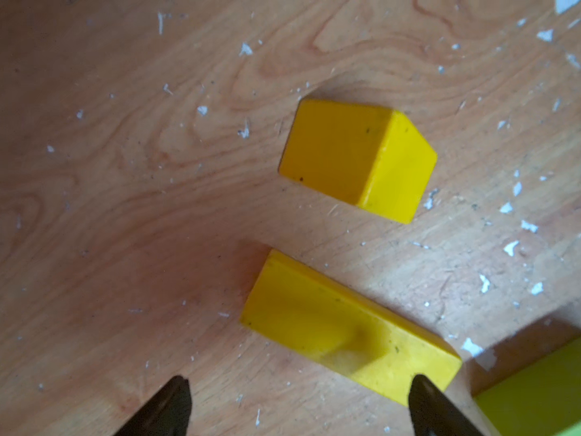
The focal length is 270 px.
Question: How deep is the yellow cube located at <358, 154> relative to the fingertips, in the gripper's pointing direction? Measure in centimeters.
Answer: approx. 2.6 cm

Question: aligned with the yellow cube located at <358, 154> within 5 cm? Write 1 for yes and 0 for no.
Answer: 0

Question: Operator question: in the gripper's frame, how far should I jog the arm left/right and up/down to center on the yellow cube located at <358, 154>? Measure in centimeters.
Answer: right: 2.0 cm, then up: 7.0 cm

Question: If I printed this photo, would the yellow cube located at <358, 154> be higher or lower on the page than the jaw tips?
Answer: higher

